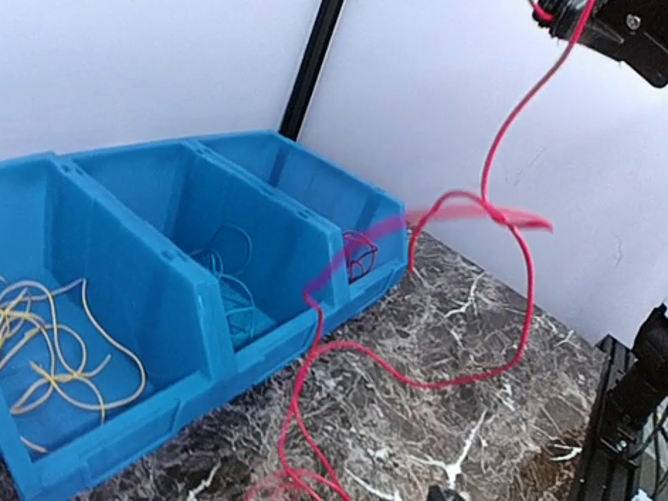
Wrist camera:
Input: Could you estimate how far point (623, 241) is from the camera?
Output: Approx. 68.4 centimeters
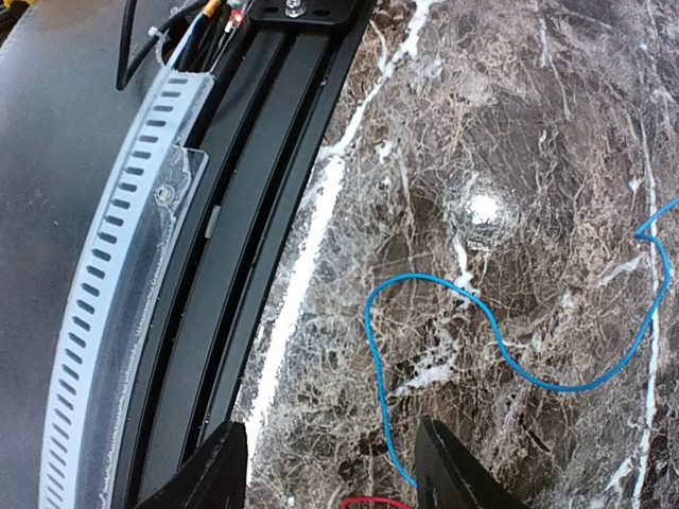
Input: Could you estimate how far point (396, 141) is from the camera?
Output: Approx. 17.4 centimeters
